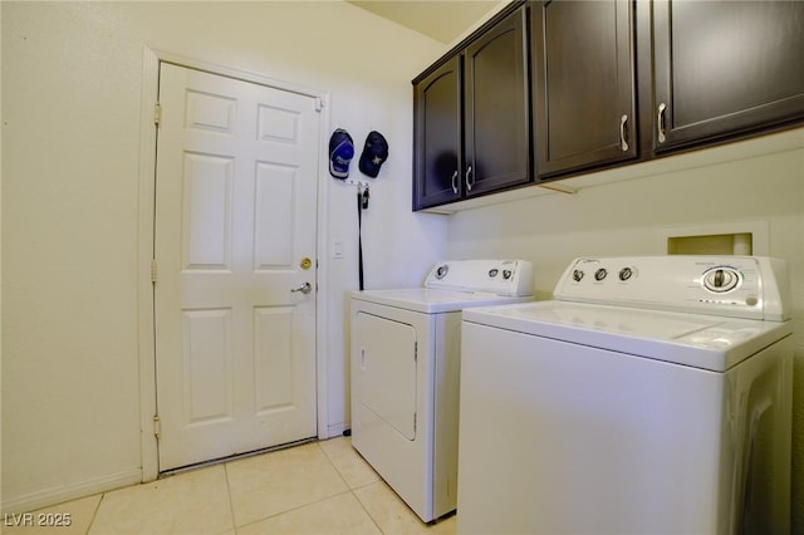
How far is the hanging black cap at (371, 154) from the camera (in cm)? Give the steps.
Edge pixels: (381, 133), (367, 176)
Actual size ≈ 28.4 cm
Size in the image = sqrt((381 - 367)^2 + (176 - 133)^2) = 45 px
Focal length ≈ 340 px
Distance = focal length * actual size / size in the image = 340 * 28.4 / 45 = 214.6 cm
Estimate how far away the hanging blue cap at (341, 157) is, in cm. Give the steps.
Edge pixels: (342, 128), (342, 180)
Actual size ≈ 30.8 cm
Size in the image = 180 - 128 = 52 px
Distance = focal length * actual size / size in the image = 340 * 30.8 / 52 = 201.4 cm
